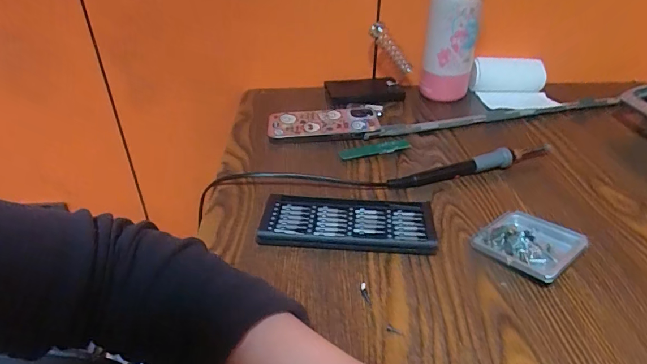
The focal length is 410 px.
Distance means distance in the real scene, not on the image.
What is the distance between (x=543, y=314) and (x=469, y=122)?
0.290m

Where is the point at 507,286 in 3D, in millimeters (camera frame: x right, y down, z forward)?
(143, 81, 320)

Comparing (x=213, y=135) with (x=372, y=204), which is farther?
(x=213, y=135)

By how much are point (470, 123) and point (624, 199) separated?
0.630 ft

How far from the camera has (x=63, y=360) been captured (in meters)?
0.454

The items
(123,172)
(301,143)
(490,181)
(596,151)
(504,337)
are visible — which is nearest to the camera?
(504,337)

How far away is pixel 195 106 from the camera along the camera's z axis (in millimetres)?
708

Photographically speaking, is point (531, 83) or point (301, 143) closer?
point (301, 143)

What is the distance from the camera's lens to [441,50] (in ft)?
1.718

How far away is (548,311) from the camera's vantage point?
11.84 inches

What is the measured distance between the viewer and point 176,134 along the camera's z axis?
0.811m

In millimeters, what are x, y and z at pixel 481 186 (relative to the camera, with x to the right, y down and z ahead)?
(168, 5, 438)

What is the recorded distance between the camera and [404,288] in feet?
1.054

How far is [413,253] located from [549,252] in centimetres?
10.8

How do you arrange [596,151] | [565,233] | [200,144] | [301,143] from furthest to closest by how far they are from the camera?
[200,144]
[596,151]
[301,143]
[565,233]

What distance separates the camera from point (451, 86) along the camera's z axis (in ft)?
1.851

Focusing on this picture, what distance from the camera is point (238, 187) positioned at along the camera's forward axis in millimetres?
451

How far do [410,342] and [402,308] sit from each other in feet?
0.092

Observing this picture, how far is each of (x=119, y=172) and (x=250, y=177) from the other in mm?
588

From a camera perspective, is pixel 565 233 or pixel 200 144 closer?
pixel 565 233

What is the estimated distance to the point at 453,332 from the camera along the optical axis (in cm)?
28.8

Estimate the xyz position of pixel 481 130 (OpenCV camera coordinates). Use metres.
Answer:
(0.203, -0.067, 0.531)

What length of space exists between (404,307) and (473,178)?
0.191 m
